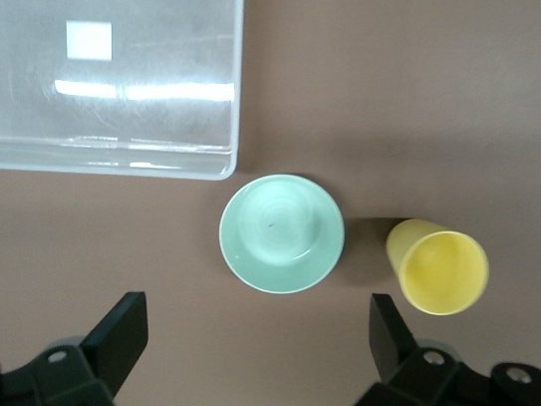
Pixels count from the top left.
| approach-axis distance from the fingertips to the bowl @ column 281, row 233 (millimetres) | 251 |
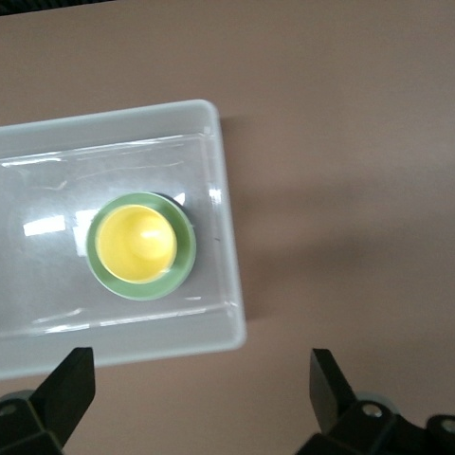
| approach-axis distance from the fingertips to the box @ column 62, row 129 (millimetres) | 210 |
